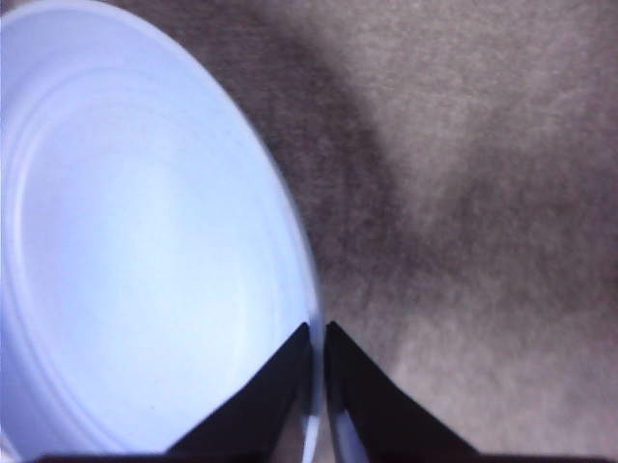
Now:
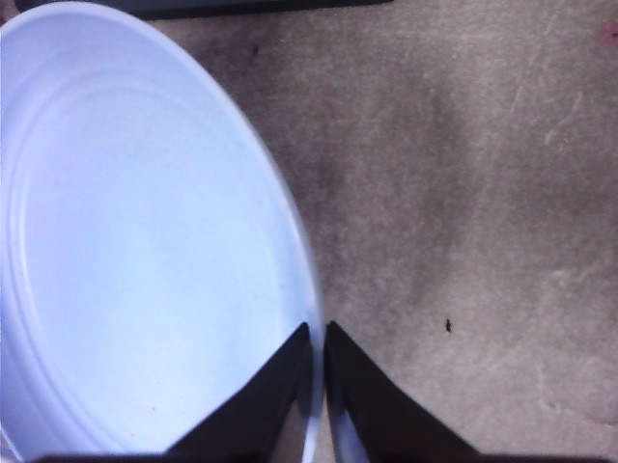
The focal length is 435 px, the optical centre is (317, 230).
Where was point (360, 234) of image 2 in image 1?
[485, 303]
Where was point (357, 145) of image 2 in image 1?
[504, 150]
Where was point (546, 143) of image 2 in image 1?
out of view
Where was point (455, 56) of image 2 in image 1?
out of view
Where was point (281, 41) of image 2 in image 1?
out of view
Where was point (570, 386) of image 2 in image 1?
out of view
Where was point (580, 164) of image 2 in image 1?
out of view
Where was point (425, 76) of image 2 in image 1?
out of view
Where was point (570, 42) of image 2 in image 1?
out of view
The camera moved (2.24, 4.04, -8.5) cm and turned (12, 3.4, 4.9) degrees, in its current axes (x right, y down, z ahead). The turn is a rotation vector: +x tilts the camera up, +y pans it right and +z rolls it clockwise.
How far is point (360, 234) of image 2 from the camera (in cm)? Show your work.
Match in image 1: (485, 303)
Lens distortion: small
Corrected for the turn = (485, 303) rotated by (-12, -3.4, -4.9) degrees = (474, 384)
Parallax in y = 384 - 234 = 150 px
Pixels from centre = 384 - 230 = 154 px
Depth = (focal length · move down - pixels from centre · move ahead) / parallax = (435 · 4.04 - 154 · (-8.5)) / 150 = (1757.4 - (-1309)) / 150 = 3066.4 / 150 = 20.4 cm
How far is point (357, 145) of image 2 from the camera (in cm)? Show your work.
Match in image 1: (504, 150)
Lens distortion: small
Corrected for the turn = (504, 150) rotated by (-12, -3.4, -4.9) degrees = (468, 229)
Parallax in x = 468 - 357 = 111 px
Pixels from centre = 468 - 317 = 151 px
Depth = (focal length · move right - pixels from centre · move ahead) / parallax = (435 · 2.24 - 151 · (-8.5)) / 111 = (974.4 - (-1283.5)) / 111 = 2257.9 / 111 = 20.3 cm
